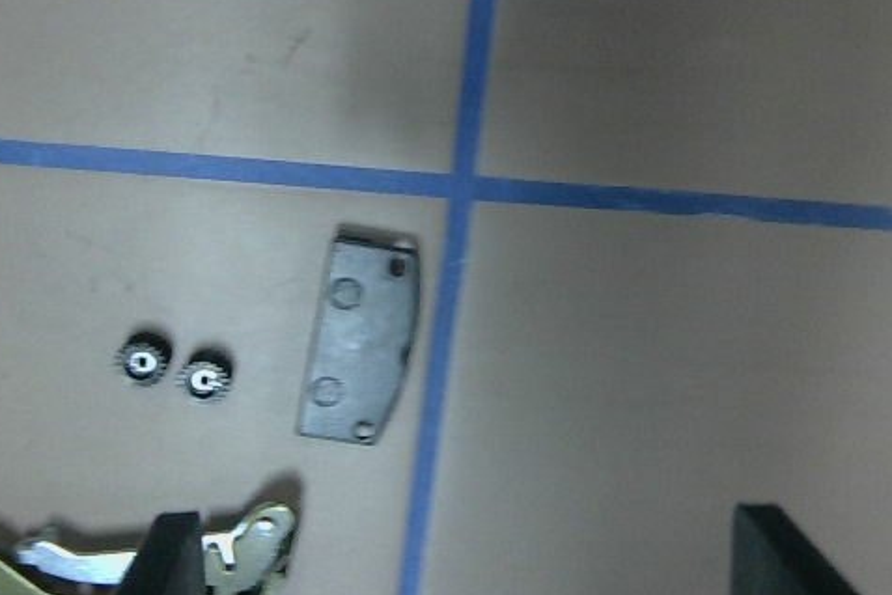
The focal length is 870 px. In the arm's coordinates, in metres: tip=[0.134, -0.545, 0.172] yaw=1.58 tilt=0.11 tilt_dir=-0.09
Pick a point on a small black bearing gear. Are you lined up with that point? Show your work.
Small black bearing gear: pixel (142, 357)
Going straight down, the gripper lands at: (433, 246)
Gap right in the picture ~ -0.123 m
Gap up in the picture ~ -0.045 m
Picture right, in the arm's axes = (cos(yaw), sin(yaw)) = (cos(1.58), sin(1.58)) = (-0.009, 1.000)
Picture up, in the arm's axes = (-sin(yaw), cos(yaw)) = (-1.000, -0.009)
Move = gap right * picture right + gap up * picture up = -0.123 * (-0.009, 1.000) + (-0.045) * (-1.000, -0.009) = (0.046, -0.123) m
Target = tip + move = (0.134, -0.545) + (0.046, -0.123) = (0.180, -0.668) m
Length of the move = sqrt(0.046**2 + (-0.123)**2) = 0.131 m
Lined up (within 0.02 m)? 0.131 >= 0.02, so no
